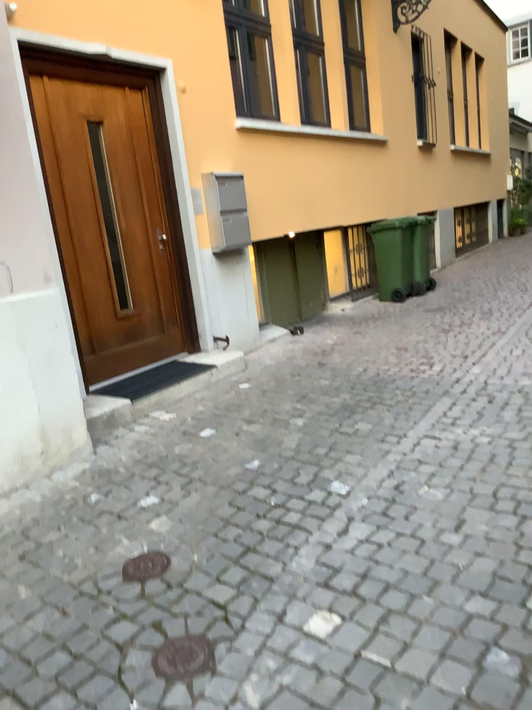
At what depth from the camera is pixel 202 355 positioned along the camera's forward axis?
4969 mm

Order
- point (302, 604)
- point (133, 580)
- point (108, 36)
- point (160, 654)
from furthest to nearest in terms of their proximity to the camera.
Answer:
1. point (108, 36)
2. point (133, 580)
3. point (302, 604)
4. point (160, 654)

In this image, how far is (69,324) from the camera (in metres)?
3.35

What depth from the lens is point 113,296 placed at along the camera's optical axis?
177 inches

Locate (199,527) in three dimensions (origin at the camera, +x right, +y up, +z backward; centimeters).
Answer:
(-29, -79, -257)

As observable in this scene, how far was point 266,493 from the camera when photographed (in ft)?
9.24

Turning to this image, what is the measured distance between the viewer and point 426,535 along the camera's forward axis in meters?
2.33

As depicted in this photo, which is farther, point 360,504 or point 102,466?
point 102,466

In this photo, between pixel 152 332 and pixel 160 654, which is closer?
pixel 160 654

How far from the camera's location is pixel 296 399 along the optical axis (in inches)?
159

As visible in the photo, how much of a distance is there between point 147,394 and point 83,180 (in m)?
1.60

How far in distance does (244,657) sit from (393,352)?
11.4 feet

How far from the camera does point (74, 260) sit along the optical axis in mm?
4188

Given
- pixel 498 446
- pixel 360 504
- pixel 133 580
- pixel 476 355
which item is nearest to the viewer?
pixel 133 580

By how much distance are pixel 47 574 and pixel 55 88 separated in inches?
126

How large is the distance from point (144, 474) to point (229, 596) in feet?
3.70

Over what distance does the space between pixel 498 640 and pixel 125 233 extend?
3.79 m

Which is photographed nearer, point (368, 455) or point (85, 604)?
point (85, 604)

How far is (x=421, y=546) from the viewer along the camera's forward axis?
2264mm

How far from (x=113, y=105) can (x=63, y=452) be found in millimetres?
2660

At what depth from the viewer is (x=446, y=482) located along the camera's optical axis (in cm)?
274

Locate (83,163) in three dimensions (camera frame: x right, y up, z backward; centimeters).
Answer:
(-130, 132, -422)

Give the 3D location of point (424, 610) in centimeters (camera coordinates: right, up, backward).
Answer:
(52, -85, -191)
